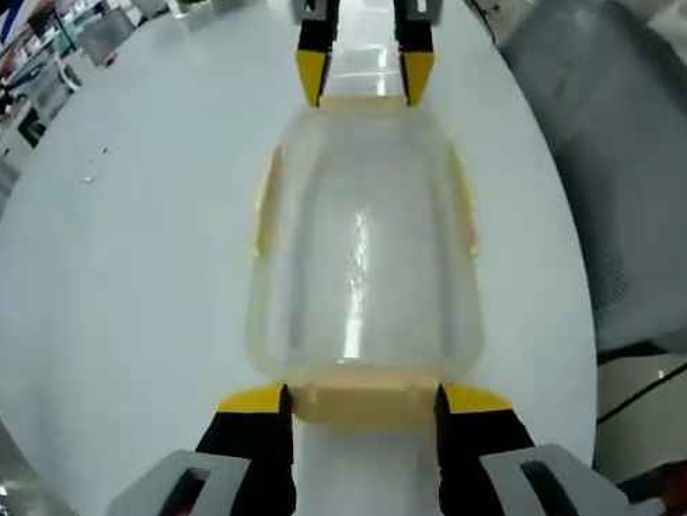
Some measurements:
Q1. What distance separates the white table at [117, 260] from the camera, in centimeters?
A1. approximately 24.1cm

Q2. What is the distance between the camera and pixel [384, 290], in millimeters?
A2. approximately 177mm

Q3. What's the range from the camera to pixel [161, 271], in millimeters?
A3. approximately 228mm

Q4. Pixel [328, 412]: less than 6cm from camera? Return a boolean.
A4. false

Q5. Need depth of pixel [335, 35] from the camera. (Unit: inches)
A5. approximately 6.4in

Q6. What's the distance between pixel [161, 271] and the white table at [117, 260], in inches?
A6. approximately 2.9in

